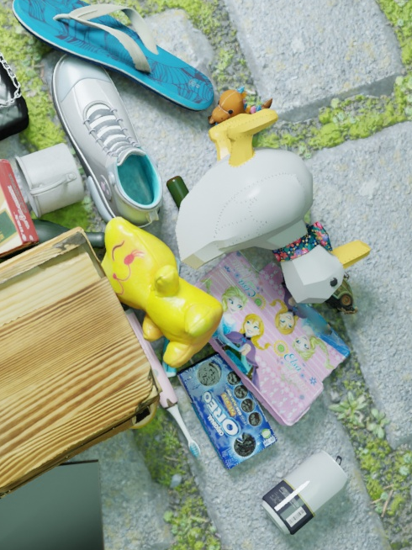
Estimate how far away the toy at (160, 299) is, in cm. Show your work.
Opposite edges: (104, 231), (208, 342)
Real size across the view: about 19.5 cm
Size in pixels = sqrt((208 - 104)^2 + (342 - 231)^2) = 152 px
Focal length: about 770 px
Distance = focal length * real size / size in pixels = 770 * 19.5 / 152 = 98.8 cm
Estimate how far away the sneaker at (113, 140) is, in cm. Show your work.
Opposite edges: (72, 55), (142, 226)
Real size across the view: about 23.8 cm
Size in pixels = sqrt((142 - 72)^2 + (226 - 55)^2) = 185 px
Distance = focal length * real size / size in pixels = 770 * 23.8 / 185 = 99.1 cm
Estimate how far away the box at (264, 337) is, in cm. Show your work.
Opposite edges: (212, 267), (321, 392)
Real size across the view: about 23.0 cm
Size in pixels = sqrt((321 - 212)^2 + (392 - 267)^2) = 166 px
Distance = focal length * real size / size in pixels = 770 * 23.0 / 166 = 106.7 cm
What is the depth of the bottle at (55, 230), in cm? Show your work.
Opposite edges: (35, 231), (104, 245)
Real size across the view: about 9.4 cm
Size in pixels = sqrt((104 - 35)^2 + (245 - 231)^2) = 70 px
Distance = focal length * real size / size in pixels = 770 * 9.4 / 70 = 103.4 cm
